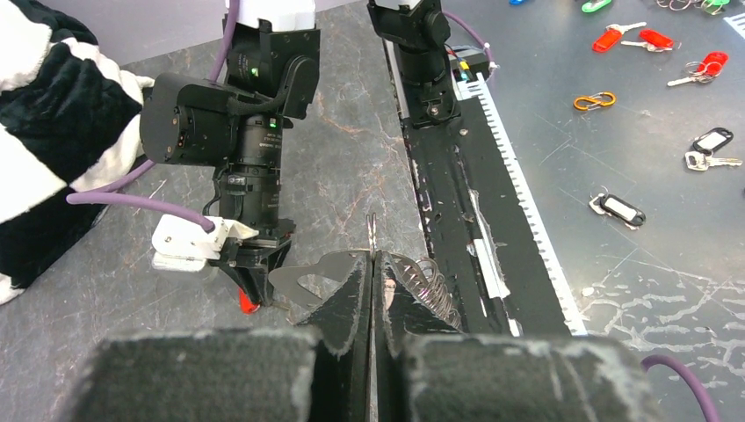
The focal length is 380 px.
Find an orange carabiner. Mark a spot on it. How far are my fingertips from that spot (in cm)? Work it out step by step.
Where the fingertips would meet: pixel (373, 259), depth ~ 14.9 cm
Orange carabiner: pixel (603, 98), depth ~ 49.4 cm
Forward = object depth - fingertip depth = 49.4 - 14.9 = 34.5 cm
Right of the fingertips ~ 29.8 cm
Down from the fingertips ~ -16.7 cm
Total distance = sqrt(forward**2 + right**2 + down**2) = sqrt(34.5**2 + 29.8**2 + (-16.7)**2) = 48.6 cm
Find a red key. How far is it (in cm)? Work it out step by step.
Location: (650, 35)
Opposite edges: (640, 31), (672, 47)
Size in pixels = sqrt((672 - 640)**2 + (47 - 31)**2) = 36 px
True size ~ 4.8 cm
Depth = focal length * true size / size in pixels = 380 * 4.8 / 36 = 50.7 cm
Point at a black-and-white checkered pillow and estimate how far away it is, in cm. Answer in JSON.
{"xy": [70, 98], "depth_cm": 49.8}
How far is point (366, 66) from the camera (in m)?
0.625
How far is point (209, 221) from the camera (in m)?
0.287
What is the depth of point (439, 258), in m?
0.428
